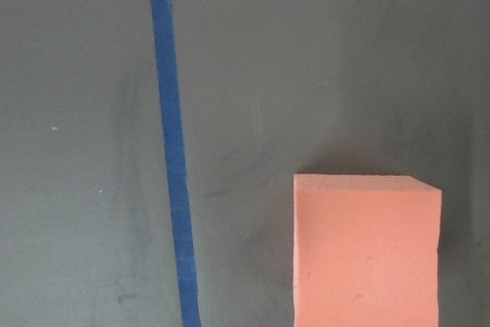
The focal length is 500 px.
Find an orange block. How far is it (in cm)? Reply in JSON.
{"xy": [365, 284], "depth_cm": 20.0}
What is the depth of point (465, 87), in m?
0.247
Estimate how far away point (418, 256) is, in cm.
19.9
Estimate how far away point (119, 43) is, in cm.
24.7
